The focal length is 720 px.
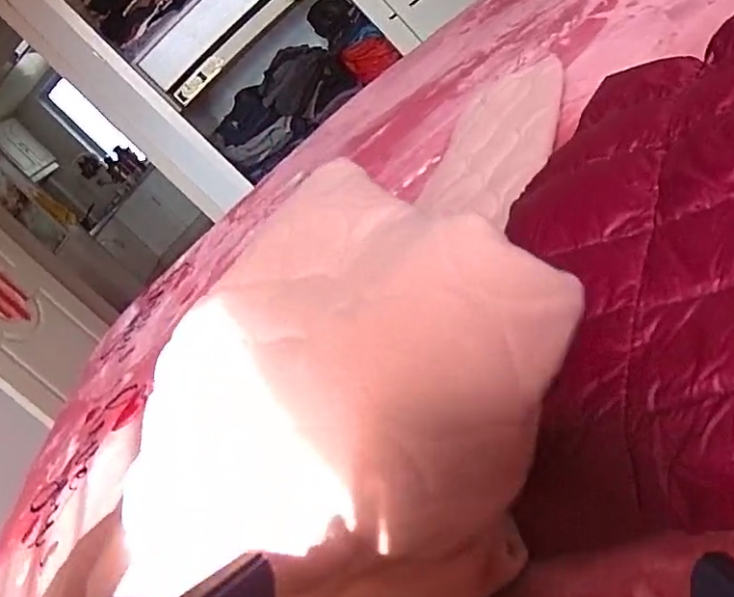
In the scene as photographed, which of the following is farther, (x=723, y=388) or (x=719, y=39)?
(x=719, y=39)

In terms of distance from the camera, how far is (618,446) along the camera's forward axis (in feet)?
0.70

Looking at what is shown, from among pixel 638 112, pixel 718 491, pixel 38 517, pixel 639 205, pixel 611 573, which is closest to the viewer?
pixel 718 491

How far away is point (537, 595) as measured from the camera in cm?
23.3

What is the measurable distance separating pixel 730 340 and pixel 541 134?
0.35 m

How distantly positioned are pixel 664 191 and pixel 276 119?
2372mm

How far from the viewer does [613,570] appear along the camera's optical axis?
0.22 m

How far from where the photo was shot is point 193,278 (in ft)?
4.10

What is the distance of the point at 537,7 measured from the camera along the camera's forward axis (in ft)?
2.94

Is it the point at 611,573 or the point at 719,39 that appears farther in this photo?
the point at 719,39

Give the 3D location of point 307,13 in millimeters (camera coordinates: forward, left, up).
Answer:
(2480, 243, 1039)

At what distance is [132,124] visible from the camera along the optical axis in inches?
104.56

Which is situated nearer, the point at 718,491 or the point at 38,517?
the point at 718,491

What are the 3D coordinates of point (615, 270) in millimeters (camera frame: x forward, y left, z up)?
(253, -91, 12)

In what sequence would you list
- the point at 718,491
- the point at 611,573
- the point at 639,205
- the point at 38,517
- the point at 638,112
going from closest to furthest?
the point at 718,491, the point at 611,573, the point at 639,205, the point at 638,112, the point at 38,517

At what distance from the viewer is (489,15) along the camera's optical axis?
112.2 centimetres

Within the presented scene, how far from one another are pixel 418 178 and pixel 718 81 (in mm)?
376

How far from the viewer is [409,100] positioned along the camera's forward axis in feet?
3.29

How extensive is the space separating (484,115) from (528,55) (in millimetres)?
126

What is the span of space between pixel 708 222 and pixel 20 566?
0.87m

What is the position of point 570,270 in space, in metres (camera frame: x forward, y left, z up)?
(0.274, -0.079, 0.012)

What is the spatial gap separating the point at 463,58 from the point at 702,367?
85.6 centimetres

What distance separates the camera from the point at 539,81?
0.62m
